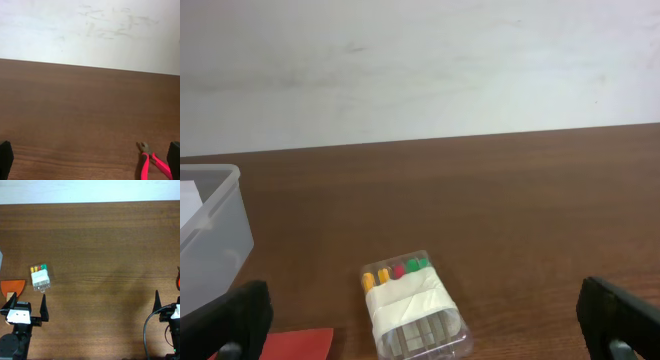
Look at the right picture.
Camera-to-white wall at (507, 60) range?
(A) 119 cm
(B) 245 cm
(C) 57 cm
(C)
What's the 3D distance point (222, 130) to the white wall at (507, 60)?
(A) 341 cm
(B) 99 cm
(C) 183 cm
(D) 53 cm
(D)
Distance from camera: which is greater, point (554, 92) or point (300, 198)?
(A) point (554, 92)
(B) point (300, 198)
(A)
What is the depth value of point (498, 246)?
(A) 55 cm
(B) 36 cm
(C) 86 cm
(B)
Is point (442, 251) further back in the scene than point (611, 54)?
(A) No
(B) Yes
(A)
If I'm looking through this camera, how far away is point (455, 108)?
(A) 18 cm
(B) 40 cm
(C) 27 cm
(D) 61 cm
(D)
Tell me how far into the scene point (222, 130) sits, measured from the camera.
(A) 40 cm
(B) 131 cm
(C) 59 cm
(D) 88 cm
(C)
